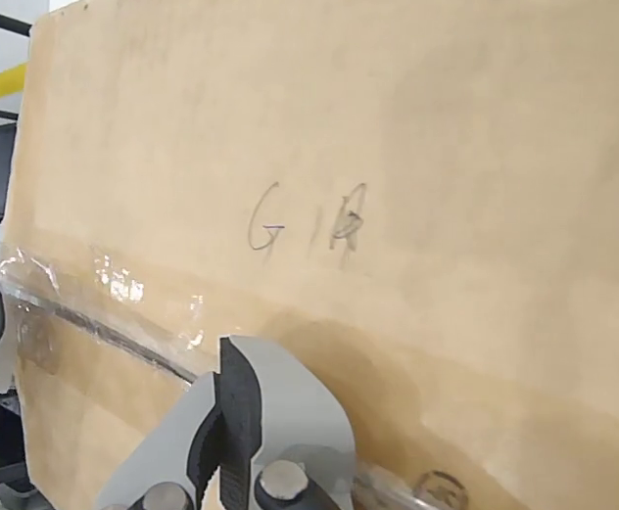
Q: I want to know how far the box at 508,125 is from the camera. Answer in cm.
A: Around 9.6 cm.
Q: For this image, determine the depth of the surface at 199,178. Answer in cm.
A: Around 14.6 cm.
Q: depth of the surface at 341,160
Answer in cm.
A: Roughly 11.7 cm from the viewpoint.
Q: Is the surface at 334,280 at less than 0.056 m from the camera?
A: No.
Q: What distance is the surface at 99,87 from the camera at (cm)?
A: It's 18.2 cm away.
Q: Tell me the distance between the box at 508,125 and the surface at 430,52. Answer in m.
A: 0.024 m or so.
